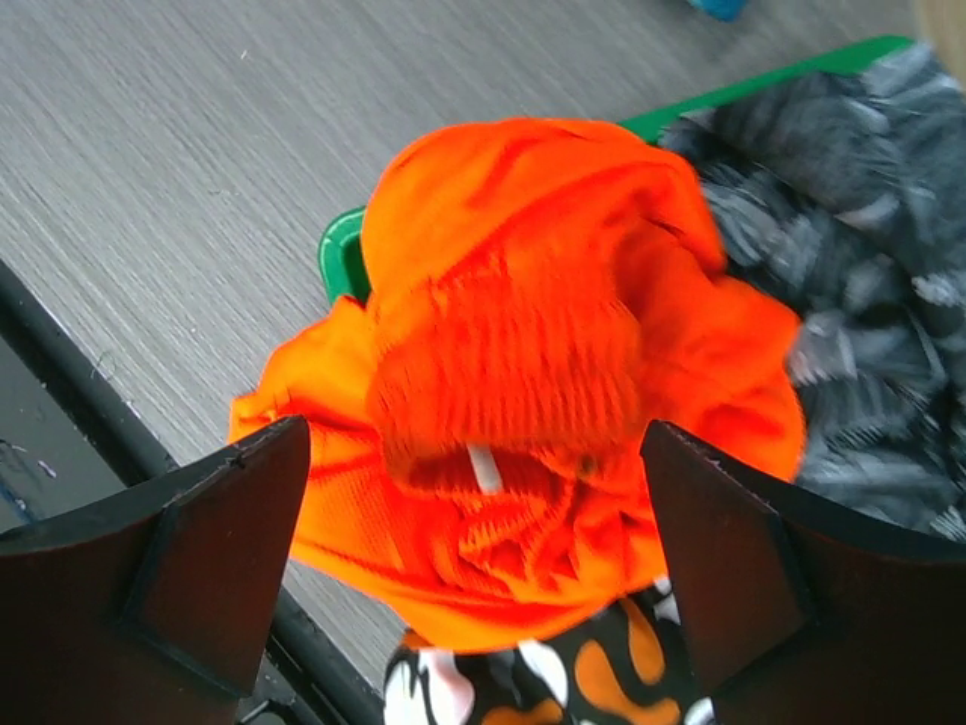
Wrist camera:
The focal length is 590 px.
**Question:** Is moving the gripper left a move toward the grey garment seen at column 833, row 177?
A. Yes
B. No
**Answer:** B

**Question:** Hey, how would you shift the grey garment seen at column 833, row 177 so it ends up where the green basket seen at column 340, row 252 is? Use the camera's left/right, up/down and forward/back.
A. left by 6.3in, down by 0.4in, forward by 2.7in
B. right by 6.3in, down by 0.4in, forward by 2.7in
**Answer:** A

